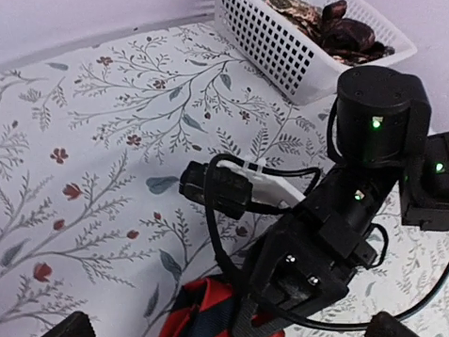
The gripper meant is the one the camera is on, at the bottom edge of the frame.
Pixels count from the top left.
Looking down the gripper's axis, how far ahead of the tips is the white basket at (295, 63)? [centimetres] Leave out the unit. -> 32.4
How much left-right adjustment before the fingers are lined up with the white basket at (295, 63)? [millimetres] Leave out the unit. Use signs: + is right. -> +78
